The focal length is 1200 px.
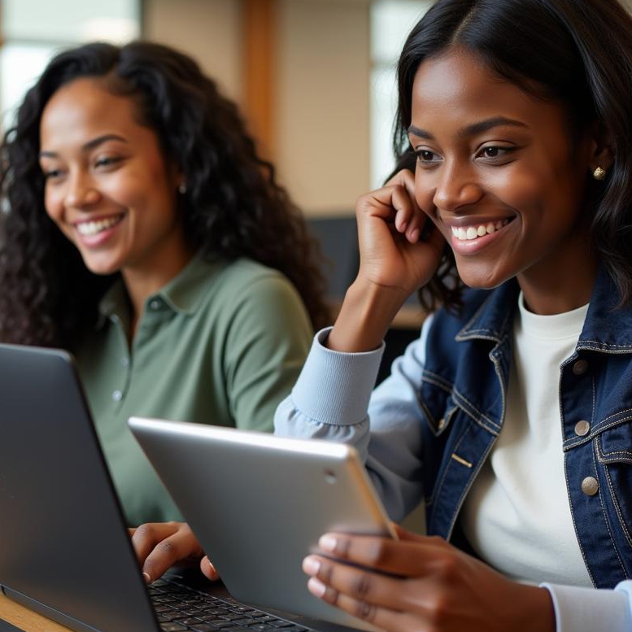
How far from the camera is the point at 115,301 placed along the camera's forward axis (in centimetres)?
183

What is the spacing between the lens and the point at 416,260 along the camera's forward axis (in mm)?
1295

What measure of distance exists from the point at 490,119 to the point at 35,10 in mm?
6957

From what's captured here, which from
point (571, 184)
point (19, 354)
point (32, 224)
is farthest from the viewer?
point (32, 224)

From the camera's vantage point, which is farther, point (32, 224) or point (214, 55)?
point (214, 55)

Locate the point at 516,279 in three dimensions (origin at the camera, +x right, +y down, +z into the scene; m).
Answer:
(0.21, -0.04, 1.27)

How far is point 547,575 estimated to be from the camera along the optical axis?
1159mm

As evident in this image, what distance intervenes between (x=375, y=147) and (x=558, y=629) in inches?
319

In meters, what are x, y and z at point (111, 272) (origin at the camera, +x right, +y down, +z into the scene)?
(-0.32, -0.07, 1.89)

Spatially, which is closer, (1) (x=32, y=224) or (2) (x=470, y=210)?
(2) (x=470, y=210)

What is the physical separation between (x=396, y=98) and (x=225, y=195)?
2.03ft

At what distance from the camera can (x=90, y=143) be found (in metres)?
1.78

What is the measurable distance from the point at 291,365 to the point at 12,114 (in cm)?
72

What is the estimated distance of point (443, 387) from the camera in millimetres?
1299

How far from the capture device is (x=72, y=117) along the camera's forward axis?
1.80 metres

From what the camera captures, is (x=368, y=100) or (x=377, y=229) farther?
(x=368, y=100)

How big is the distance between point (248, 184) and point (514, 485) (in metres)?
0.85

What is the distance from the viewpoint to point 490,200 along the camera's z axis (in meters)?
1.12

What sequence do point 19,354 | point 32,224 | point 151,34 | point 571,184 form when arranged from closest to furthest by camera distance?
1. point 19,354
2. point 571,184
3. point 32,224
4. point 151,34

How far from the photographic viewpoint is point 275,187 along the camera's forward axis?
1974mm

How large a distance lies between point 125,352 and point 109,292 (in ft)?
0.39

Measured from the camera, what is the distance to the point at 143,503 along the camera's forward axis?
1.63 metres

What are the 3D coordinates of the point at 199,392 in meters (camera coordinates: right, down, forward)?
(-0.16, 0.11, 1.68)
